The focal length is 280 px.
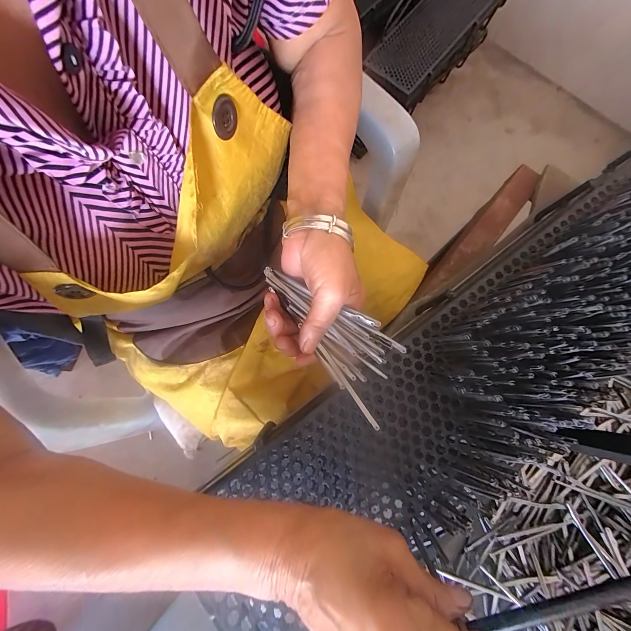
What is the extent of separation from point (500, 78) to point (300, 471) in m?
1.435

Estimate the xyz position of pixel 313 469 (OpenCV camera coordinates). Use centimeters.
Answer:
(-0.1, 12.3, 22.4)

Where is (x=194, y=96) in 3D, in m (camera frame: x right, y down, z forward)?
(-0.071, -0.128, 0.163)

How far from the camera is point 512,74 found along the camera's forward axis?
105.2 cm

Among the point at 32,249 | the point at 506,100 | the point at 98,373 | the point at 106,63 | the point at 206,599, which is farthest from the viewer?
the point at 506,100

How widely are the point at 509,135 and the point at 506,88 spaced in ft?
0.647

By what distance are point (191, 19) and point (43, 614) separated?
1052 mm

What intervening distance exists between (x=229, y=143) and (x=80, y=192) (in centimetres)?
10.8

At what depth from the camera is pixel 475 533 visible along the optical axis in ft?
0.976

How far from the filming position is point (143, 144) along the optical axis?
0.198m

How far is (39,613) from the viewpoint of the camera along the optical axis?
0.596 meters

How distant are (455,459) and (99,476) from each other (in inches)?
10.34

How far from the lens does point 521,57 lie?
44.61 inches

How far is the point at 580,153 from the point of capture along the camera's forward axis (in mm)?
960

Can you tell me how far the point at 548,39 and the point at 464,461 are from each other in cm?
153.7

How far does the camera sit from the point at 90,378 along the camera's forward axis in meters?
0.741

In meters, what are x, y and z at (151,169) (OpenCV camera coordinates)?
(-0.125, -0.112, 0.213)

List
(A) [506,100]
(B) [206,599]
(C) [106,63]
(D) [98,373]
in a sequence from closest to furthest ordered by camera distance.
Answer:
(C) [106,63] < (B) [206,599] < (D) [98,373] < (A) [506,100]

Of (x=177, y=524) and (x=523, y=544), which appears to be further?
(x=523, y=544)

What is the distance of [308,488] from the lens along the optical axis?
0.221 metres

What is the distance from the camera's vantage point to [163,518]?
159 mm

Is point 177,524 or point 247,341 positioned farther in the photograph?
point 247,341

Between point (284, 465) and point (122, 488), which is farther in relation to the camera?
point (284, 465)
